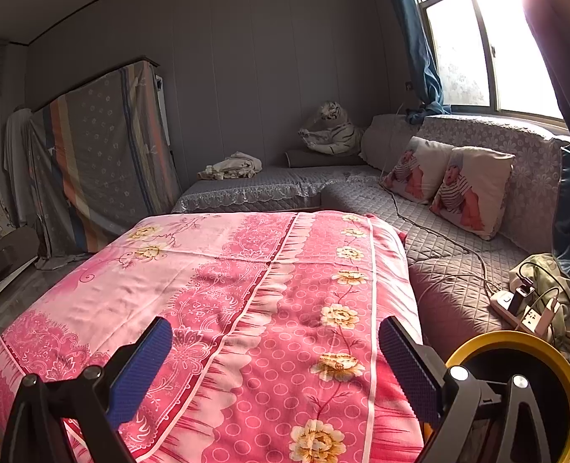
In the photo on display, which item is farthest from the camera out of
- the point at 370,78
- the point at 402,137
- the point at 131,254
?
the point at 370,78

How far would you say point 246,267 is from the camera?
0.463 meters

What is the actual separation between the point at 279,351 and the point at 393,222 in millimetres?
803

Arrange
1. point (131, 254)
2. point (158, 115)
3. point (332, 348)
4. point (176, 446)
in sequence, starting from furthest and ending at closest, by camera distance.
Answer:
point (158, 115)
point (131, 254)
point (332, 348)
point (176, 446)

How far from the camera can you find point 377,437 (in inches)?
6.40

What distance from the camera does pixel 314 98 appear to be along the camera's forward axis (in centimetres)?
226.8

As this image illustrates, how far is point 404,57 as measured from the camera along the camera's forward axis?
1.820 metres

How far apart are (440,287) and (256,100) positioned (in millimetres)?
2273

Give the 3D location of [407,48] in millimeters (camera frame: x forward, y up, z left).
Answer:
(1467, 1446, -964)

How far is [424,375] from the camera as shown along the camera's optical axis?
64 millimetres

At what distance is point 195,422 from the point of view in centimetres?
18.7

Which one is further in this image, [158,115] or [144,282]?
[158,115]

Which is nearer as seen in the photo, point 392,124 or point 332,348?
point 332,348

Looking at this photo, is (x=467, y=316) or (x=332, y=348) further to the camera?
(x=467, y=316)

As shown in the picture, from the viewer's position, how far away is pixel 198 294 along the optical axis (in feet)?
1.325

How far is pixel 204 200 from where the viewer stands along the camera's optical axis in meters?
1.580

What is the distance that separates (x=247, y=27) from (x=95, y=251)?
266.6 centimetres

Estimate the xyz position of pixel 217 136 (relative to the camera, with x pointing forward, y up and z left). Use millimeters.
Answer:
(2302, 916, 639)

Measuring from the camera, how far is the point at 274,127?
2328mm

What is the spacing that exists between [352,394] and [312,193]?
1460 millimetres

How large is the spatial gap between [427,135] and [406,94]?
940 millimetres

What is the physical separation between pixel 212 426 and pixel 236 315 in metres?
0.176

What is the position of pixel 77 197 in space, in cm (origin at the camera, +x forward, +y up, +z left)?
(183.4, 35.8, 194.8)
